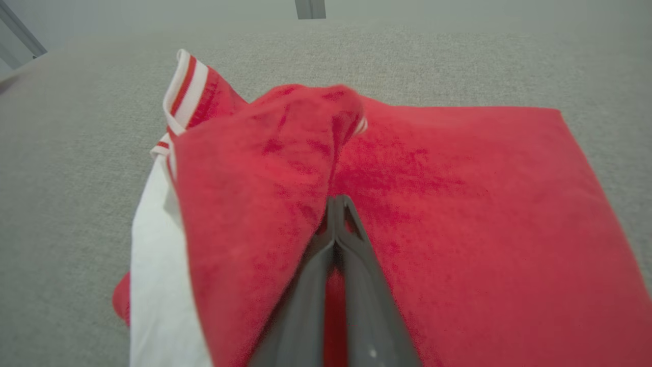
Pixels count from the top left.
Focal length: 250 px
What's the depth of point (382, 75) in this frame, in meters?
That's 0.197m.

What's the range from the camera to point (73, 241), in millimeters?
The camera is 143mm from point (73, 241).

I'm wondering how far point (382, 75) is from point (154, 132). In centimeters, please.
18.2cm or so.

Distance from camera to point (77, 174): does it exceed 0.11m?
Yes.

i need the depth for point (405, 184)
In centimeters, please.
Point (405, 184) sits about 12.7cm away.

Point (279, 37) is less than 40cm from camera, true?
Yes.

